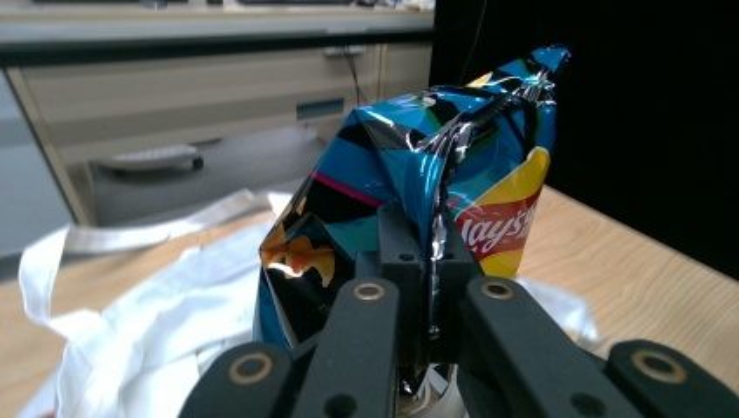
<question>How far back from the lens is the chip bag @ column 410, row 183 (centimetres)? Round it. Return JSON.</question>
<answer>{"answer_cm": 10}</answer>
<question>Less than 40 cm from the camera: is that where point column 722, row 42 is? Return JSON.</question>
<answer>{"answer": false}</answer>
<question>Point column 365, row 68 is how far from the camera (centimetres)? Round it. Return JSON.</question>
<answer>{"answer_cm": 155}</answer>
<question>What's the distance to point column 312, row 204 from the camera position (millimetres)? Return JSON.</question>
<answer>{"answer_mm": 142}</answer>
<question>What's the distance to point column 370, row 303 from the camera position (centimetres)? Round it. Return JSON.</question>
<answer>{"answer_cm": 7}</answer>
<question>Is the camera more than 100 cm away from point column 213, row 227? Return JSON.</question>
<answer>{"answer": false}</answer>
